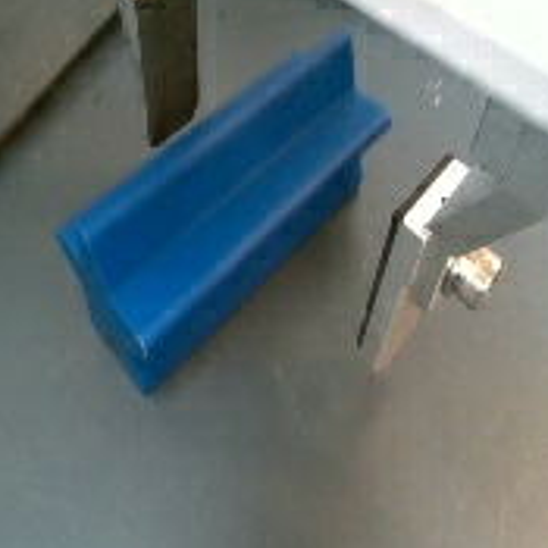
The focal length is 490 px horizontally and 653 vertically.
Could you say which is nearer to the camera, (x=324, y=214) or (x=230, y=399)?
(x=230, y=399)

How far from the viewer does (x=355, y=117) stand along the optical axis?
16.4cm

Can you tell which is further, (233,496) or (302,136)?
(302,136)

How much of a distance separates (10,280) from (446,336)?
0.144m

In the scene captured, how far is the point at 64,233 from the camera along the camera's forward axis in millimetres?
133

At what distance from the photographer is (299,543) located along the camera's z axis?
0.121 metres

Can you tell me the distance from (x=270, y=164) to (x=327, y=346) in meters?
0.045

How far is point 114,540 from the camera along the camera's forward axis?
0.119 metres

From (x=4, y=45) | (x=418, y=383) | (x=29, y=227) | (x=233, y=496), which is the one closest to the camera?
(x=233, y=496)

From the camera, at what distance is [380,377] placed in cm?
14.7

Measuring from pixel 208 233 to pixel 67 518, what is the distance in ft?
0.223

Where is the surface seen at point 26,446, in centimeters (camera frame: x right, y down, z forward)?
(-7.0, 3.6, 13.1)

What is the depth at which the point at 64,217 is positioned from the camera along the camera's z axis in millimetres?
176

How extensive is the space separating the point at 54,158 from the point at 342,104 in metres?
0.114

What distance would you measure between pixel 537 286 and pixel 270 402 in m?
0.093

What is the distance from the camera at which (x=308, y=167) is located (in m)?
0.151

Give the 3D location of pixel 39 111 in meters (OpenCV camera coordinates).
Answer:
(-0.103, -0.054, 0.209)

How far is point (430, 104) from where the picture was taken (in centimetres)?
21.6

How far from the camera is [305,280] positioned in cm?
16.5

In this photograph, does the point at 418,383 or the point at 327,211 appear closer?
the point at 418,383

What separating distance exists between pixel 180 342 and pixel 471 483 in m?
0.084

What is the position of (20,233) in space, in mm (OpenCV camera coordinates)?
(-92, -11, 172)

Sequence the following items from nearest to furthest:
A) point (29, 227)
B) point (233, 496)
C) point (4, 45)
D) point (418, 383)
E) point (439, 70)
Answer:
point (233, 496)
point (418, 383)
point (29, 227)
point (4, 45)
point (439, 70)
